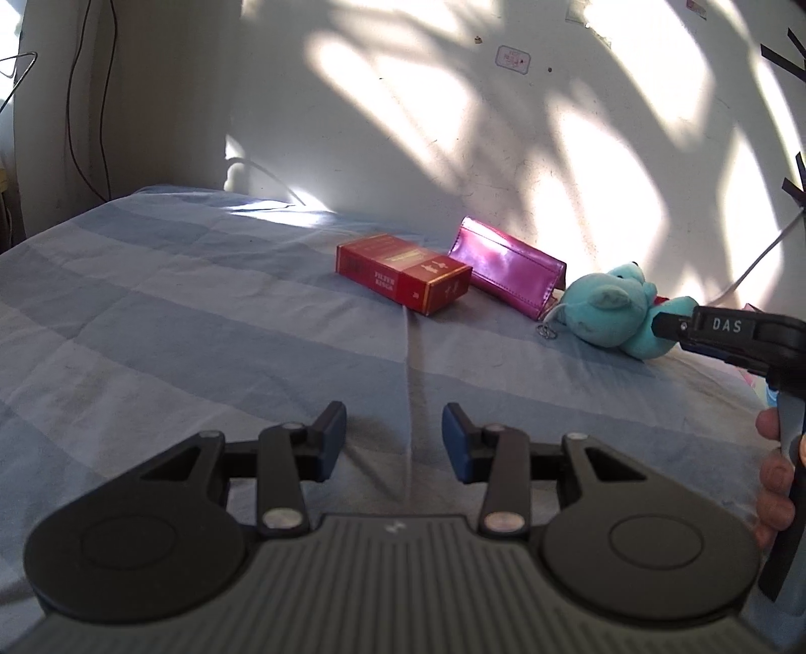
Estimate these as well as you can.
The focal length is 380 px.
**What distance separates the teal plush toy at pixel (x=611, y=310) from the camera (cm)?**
Approximately 23.2 cm.

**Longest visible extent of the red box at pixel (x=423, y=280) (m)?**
0.095 m.

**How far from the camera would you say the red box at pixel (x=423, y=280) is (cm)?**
It's roughly 23.9 cm from the lens.

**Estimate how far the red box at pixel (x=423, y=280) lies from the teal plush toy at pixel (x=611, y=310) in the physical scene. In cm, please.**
I'd say 13.5 cm.

